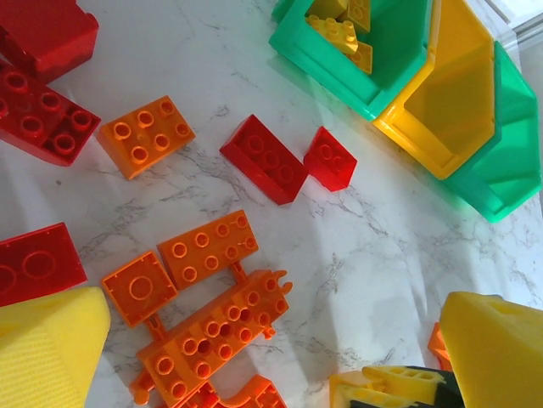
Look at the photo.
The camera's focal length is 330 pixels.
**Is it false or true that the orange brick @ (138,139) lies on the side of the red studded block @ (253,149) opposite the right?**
true

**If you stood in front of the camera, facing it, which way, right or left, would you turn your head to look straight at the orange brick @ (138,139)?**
right

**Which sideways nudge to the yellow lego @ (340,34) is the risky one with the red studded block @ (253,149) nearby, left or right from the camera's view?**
left

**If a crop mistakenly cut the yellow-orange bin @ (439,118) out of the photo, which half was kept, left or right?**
left

